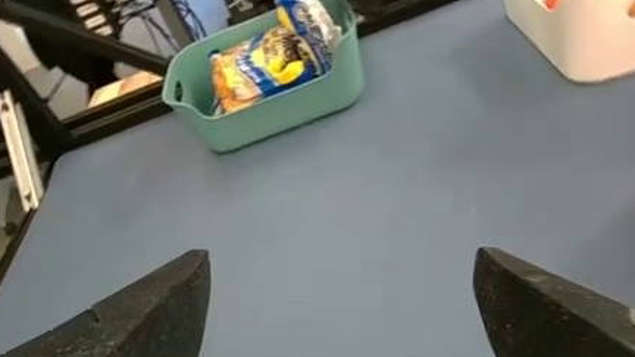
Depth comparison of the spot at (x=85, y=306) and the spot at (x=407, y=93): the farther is the spot at (x=407, y=93).
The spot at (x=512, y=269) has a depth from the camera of 10 centimetres.
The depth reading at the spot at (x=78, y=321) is 7 centimetres.
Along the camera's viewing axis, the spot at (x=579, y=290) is 9 centimetres out.
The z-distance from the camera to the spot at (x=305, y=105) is 48 centimetres.
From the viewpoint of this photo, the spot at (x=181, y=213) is 46 centimetres away.
